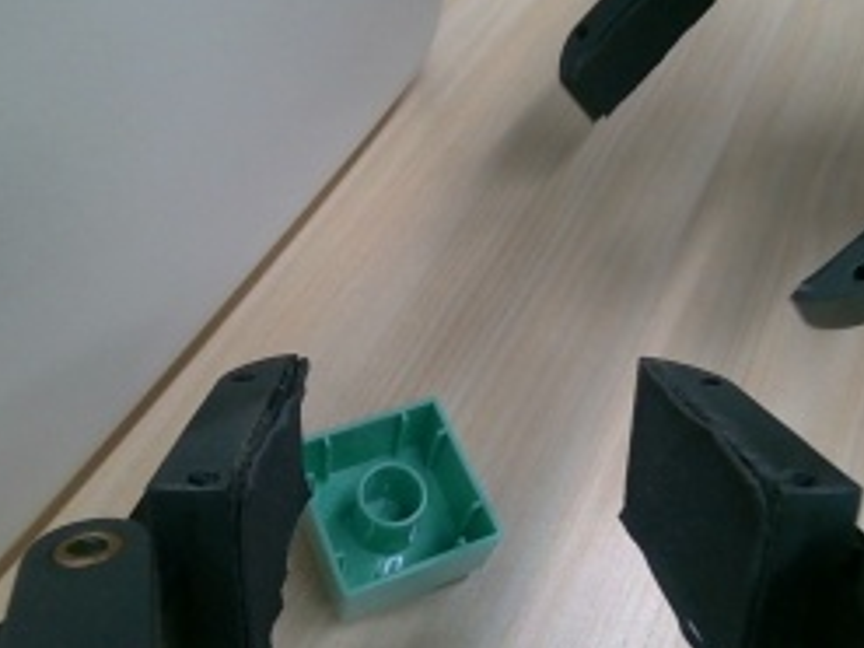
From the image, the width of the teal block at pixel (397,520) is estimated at 33 mm.
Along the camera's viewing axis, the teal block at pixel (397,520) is 151 mm out.
